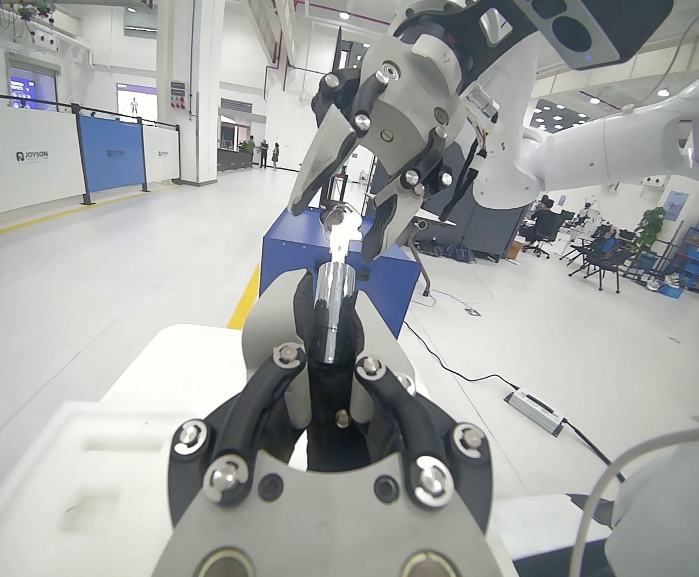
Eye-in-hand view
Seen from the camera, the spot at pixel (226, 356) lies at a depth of 55 centimeters.
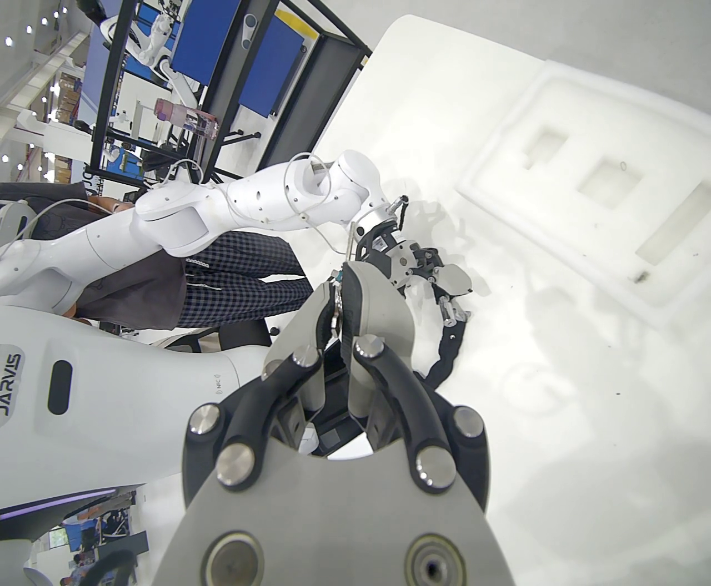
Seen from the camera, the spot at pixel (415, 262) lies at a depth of 38 centimeters.
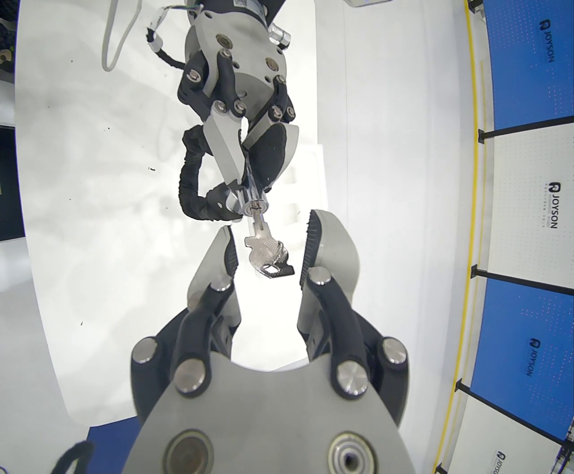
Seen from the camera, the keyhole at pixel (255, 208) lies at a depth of 14 centimeters.
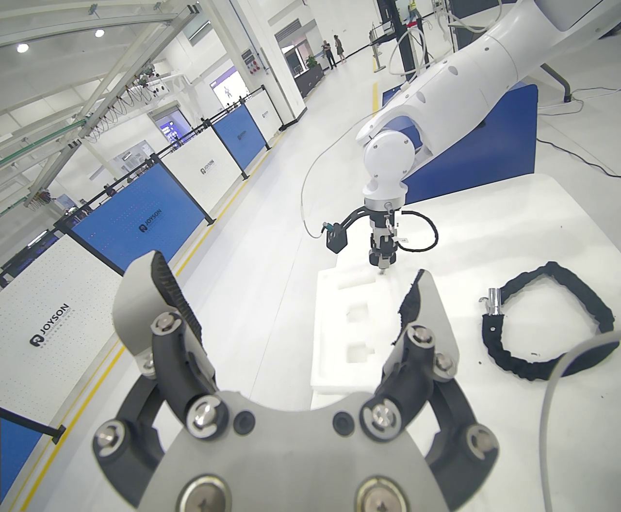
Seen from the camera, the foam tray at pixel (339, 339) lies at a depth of 51 centimeters.
